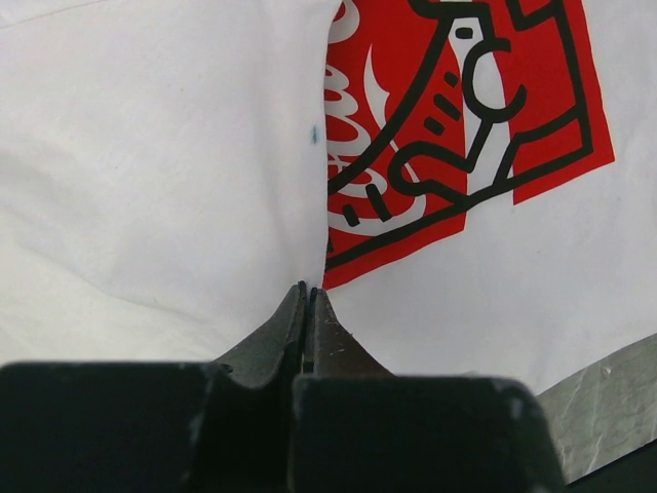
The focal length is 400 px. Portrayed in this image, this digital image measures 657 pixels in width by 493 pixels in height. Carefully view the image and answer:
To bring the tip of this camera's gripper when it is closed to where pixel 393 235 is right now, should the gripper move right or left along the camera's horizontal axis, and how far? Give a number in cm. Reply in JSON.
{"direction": "right", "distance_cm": 4.3}

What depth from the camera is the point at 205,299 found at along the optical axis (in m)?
0.211

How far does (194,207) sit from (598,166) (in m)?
0.233

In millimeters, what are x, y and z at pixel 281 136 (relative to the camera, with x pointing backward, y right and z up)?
(-194, -22, 54)

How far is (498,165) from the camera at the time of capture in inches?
8.89

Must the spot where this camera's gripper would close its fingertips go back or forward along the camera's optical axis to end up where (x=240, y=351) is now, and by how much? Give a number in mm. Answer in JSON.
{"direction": "back", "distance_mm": 63}

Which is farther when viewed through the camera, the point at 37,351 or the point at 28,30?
the point at 37,351

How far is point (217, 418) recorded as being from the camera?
0.039 metres

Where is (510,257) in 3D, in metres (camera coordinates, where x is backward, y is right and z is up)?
(-0.239, 0.110, -0.005)

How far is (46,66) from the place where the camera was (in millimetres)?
179

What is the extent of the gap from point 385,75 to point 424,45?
0.025m

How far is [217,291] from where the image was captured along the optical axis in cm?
20.9

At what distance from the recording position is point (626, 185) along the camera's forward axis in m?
0.243

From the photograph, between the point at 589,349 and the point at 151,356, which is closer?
the point at 151,356

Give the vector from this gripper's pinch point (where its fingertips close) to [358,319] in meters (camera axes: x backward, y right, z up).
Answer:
(-0.082, 0.024, -0.023)

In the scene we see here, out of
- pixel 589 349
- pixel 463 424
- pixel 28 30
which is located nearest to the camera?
pixel 463 424

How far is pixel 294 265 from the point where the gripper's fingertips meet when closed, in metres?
0.058

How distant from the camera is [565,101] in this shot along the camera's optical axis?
0.736 feet

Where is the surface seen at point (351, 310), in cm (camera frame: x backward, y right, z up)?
(-23.0, 1.4, -3.5)

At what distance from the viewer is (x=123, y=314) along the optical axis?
20.9 cm

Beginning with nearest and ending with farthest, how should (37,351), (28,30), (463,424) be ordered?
(463,424) → (28,30) → (37,351)

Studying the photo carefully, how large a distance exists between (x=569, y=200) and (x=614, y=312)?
0.284ft

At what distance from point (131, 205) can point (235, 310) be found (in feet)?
0.241

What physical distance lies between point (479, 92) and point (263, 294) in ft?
0.519

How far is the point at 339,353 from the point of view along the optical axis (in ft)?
0.281

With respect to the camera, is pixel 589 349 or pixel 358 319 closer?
pixel 358 319

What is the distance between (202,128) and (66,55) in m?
0.066
